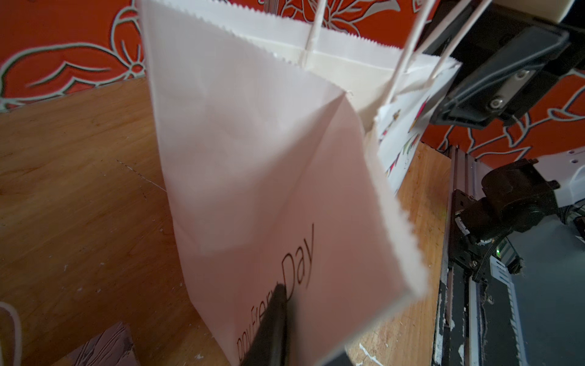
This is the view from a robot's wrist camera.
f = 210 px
how far sideways is the paper at pixel column 253, row 158 from the tool tip
Give it in centimeters. Tell me briefly. -> Estimate: 1.8 centimetres left.
camera to the paper at pixel column 253, row 158 distance pls
Give it in centimeters. Tell me briefly. -> 8.7 centimetres.
